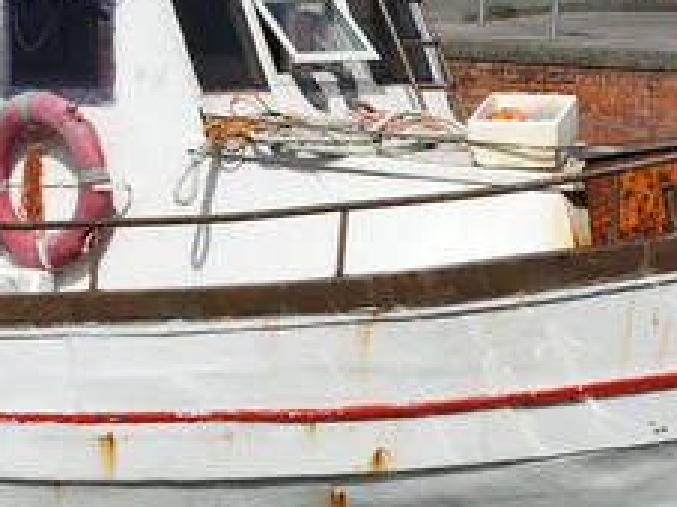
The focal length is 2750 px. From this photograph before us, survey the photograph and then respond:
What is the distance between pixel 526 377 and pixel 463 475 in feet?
1.60

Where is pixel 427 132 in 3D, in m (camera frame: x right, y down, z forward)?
(0.35, -0.48, 10.92)

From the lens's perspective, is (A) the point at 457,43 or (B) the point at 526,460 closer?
(B) the point at 526,460

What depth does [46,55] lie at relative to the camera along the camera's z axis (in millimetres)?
11197

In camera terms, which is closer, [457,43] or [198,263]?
[198,263]

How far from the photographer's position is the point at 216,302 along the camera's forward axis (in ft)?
33.6

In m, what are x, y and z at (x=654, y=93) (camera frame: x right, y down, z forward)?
(1.99, -1.00, 17.46)

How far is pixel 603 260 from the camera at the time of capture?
9.72m

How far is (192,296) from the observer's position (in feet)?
33.8

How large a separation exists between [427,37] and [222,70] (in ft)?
4.28

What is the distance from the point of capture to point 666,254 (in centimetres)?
968

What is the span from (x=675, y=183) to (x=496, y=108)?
0.95 m

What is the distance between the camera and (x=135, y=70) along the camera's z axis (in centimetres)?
1102

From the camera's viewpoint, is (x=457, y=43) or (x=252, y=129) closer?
(x=252, y=129)

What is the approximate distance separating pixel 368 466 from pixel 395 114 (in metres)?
1.56

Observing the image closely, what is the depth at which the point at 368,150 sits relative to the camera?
10.7m

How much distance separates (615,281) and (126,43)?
2.42 meters

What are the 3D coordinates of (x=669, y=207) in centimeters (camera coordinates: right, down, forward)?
(119, -17, 995)

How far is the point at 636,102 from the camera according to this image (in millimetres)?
17519

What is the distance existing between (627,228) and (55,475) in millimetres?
2502

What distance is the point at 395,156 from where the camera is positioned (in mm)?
10784
